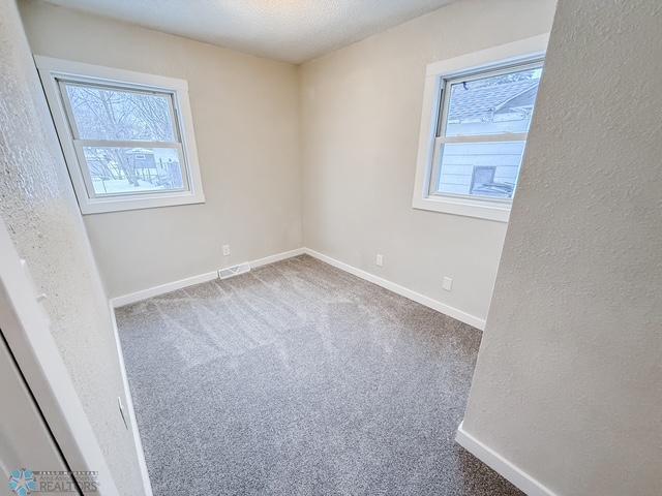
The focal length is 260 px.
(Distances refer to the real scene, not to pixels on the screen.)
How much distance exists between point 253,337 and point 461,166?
2205 millimetres

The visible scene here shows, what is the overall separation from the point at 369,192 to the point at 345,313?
1284mm

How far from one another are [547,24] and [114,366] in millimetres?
3000

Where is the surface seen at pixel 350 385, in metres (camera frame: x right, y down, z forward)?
(0.12, 0.88, 1.66)

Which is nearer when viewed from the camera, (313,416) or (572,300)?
(572,300)

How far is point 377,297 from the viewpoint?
106 inches

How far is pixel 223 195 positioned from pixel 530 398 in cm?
299

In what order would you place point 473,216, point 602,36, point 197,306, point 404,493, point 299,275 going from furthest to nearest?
point 299,275
point 197,306
point 473,216
point 404,493
point 602,36

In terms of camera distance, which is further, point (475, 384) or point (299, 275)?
point (299, 275)

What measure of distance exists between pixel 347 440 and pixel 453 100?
8.21 feet

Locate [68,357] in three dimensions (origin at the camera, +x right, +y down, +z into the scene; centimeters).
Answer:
(-50, 21, 49)

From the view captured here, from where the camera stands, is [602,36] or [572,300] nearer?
[602,36]

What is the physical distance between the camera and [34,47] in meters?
1.82

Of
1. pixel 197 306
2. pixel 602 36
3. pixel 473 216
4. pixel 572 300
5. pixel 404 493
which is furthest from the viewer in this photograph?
pixel 197 306

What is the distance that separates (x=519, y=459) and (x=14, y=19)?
3.17 meters

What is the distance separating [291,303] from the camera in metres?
2.57

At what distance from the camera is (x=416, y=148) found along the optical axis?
230cm

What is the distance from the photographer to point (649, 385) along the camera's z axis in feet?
2.56

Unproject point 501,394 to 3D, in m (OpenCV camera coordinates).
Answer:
(0.73, 0.63, 1.12)

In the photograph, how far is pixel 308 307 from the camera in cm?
250

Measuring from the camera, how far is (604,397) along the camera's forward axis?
34.0 inches

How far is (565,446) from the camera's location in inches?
38.8

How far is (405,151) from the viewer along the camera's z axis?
7.80 ft
